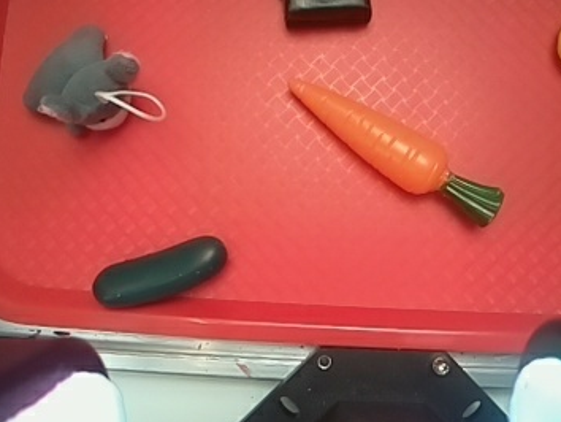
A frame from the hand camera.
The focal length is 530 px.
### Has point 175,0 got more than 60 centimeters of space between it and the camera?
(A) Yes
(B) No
B

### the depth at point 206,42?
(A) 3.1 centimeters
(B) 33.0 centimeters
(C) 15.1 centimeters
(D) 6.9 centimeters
B

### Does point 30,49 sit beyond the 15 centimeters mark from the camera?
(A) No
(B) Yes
B

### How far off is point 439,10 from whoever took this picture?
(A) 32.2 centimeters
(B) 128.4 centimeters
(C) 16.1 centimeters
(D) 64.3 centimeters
A

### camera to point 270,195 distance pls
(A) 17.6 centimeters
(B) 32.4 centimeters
B

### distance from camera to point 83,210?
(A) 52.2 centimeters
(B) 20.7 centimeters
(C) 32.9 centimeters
C

